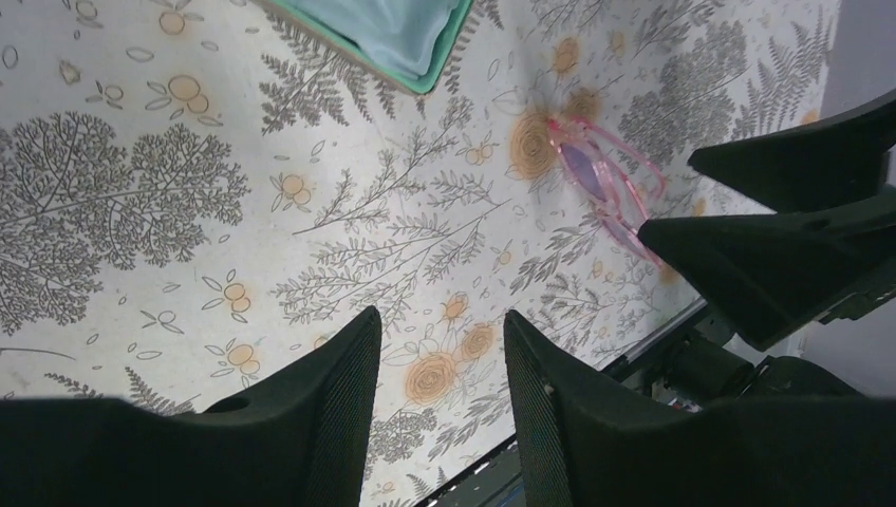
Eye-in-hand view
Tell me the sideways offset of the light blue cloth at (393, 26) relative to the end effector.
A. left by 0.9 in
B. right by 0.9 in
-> A. left by 0.9 in
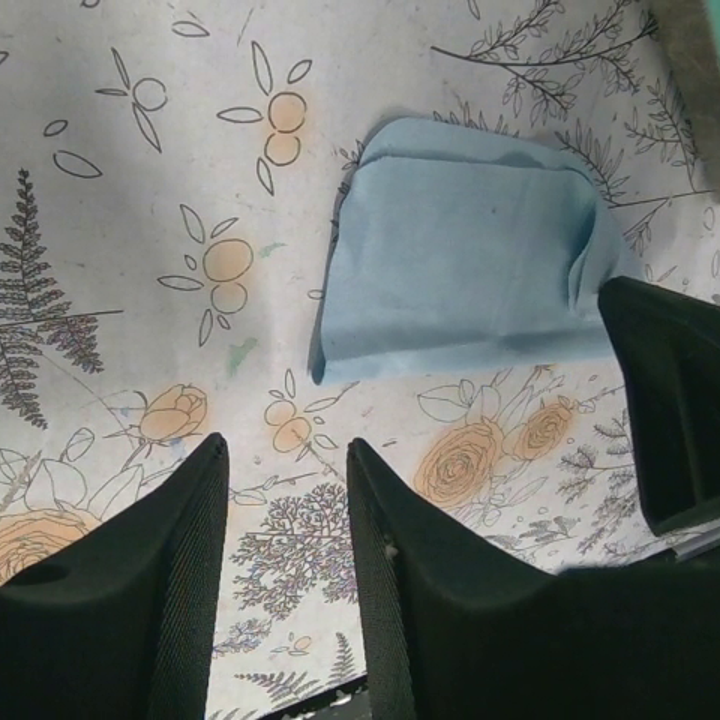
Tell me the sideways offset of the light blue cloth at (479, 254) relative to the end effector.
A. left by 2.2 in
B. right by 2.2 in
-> B. right by 2.2 in
